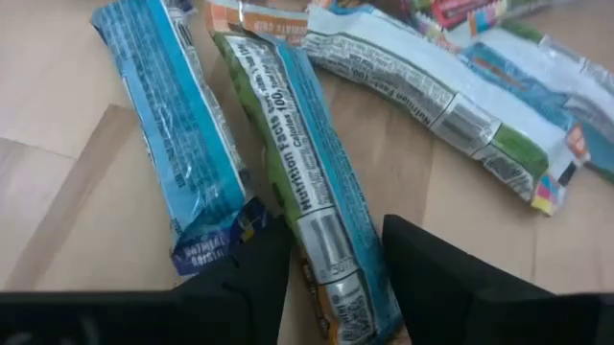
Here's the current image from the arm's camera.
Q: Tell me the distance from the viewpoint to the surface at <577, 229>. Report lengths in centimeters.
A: 12.0 cm
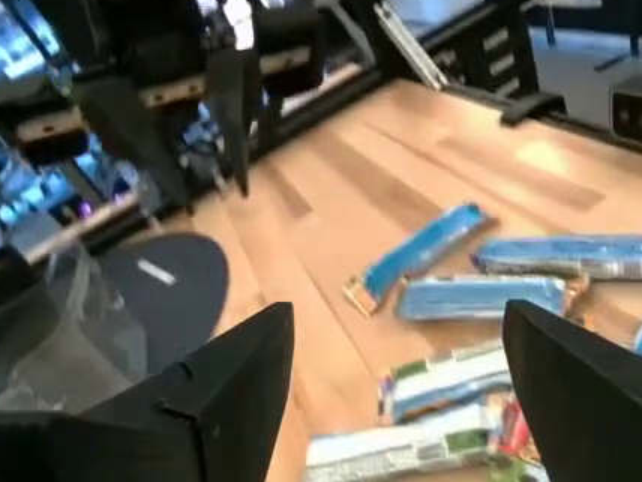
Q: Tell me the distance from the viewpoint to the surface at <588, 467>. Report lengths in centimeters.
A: 7.2 cm
